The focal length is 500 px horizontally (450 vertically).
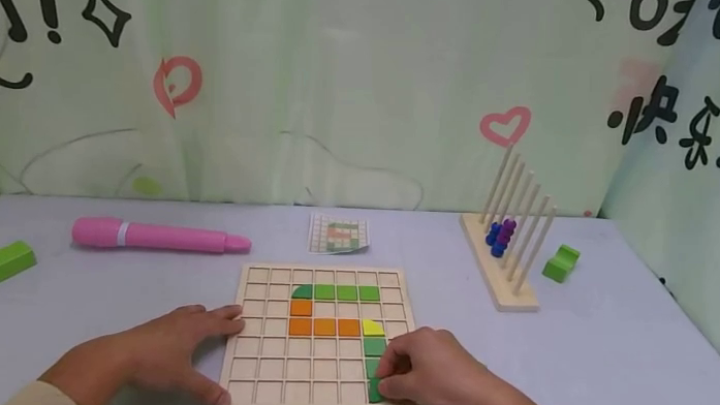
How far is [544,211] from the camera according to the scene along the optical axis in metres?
0.630

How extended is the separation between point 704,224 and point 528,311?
0.923 feet

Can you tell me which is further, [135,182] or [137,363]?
[135,182]

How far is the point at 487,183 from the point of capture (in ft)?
2.717

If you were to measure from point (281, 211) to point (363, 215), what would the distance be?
0.435 ft

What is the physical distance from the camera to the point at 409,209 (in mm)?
857

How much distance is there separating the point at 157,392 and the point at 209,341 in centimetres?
10.5

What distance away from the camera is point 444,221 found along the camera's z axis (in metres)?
0.839

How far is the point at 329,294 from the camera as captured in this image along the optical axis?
683 mm

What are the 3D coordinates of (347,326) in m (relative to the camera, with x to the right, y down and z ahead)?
(-0.015, 0.166, 0.643)

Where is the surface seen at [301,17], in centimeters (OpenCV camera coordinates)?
(-8.0, -28.1, 66.0)

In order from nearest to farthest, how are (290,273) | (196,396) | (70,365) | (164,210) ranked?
(70,365) → (196,396) → (290,273) → (164,210)

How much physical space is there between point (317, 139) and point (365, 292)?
267mm

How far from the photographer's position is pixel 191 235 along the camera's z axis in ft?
2.311

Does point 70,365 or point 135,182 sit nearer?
point 70,365

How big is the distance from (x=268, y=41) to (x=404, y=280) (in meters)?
0.413

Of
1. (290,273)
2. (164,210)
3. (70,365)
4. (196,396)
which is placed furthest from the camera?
(164,210)

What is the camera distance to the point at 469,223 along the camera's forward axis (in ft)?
2.750

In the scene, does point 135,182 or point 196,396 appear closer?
point 196,396

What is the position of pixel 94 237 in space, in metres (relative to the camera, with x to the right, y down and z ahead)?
(-0.353, 0.050, 0.677)

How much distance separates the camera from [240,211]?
806 millimetres

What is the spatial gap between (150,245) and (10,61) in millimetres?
330

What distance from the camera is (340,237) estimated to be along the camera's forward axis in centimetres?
77.5
